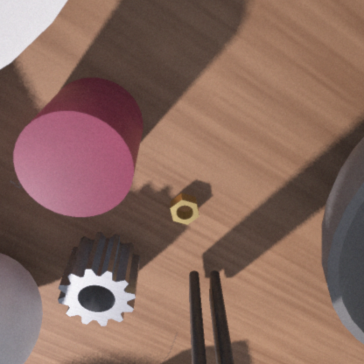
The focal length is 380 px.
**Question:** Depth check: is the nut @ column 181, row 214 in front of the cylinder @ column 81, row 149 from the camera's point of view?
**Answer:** no

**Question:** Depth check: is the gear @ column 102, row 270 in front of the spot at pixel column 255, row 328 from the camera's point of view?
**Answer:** yes

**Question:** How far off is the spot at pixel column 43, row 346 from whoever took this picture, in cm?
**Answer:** Approximately 18.2 cm.

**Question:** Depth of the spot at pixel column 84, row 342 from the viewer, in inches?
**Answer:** Somewhere near 7.1 in.

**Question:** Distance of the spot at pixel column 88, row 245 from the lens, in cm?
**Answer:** Approximately 14.7 cm.

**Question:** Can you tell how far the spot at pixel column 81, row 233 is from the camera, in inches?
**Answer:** 5.9 in or so.

